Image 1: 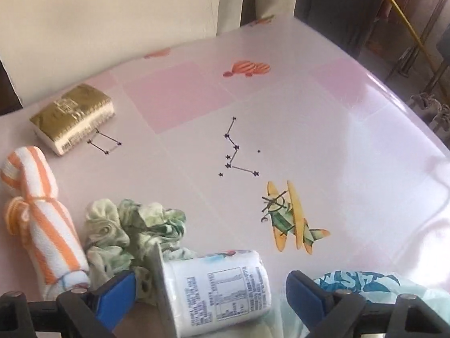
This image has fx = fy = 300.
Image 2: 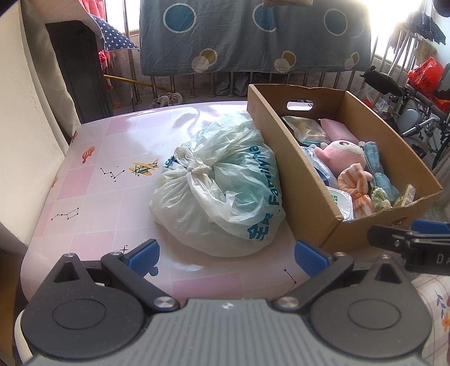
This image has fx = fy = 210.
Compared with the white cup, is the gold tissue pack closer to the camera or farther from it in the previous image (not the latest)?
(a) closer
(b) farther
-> (b)
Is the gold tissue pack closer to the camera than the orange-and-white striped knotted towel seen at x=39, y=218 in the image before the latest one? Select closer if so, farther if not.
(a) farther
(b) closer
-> (a)
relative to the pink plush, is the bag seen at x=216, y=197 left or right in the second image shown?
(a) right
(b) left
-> (b)
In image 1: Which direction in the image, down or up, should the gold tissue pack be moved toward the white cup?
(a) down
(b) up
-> (a)
